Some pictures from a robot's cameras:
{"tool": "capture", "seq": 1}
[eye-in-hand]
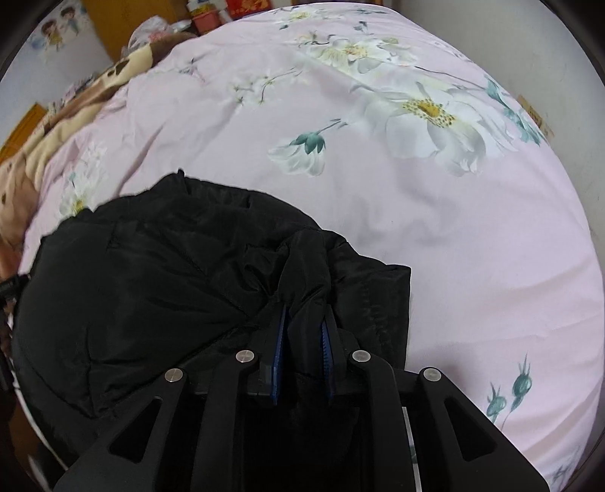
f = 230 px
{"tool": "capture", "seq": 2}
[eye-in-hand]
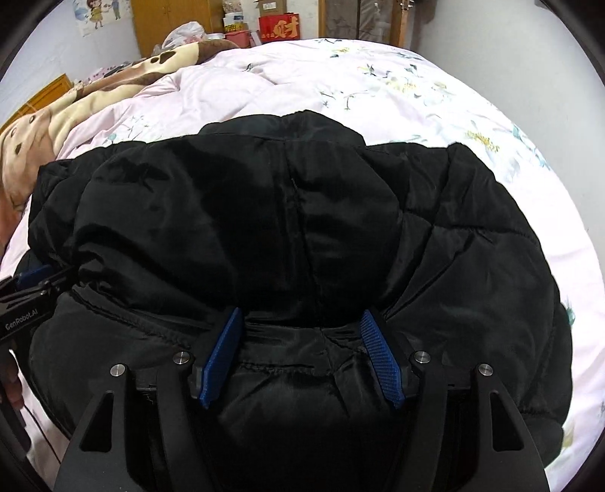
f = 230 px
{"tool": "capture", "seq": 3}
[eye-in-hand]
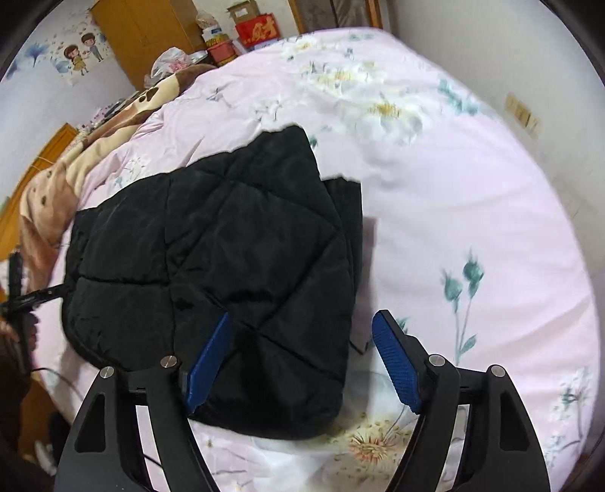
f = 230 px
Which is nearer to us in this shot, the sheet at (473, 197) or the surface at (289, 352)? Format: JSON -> {"result": "surface at (289, 352)"}
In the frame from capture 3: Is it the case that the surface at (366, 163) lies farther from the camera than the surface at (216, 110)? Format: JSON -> {"result": false}
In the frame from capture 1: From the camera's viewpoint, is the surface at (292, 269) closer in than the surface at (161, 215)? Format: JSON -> {"result": true}
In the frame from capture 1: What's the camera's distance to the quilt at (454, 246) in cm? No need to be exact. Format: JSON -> {"result_cm": 14}
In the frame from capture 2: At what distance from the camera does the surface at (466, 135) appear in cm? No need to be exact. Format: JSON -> {"result_cm": 23}
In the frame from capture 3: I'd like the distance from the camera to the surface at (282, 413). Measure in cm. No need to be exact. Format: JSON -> {"result_cm": 12}
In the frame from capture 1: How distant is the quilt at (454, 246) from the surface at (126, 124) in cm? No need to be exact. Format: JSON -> {"result_cm": 58}
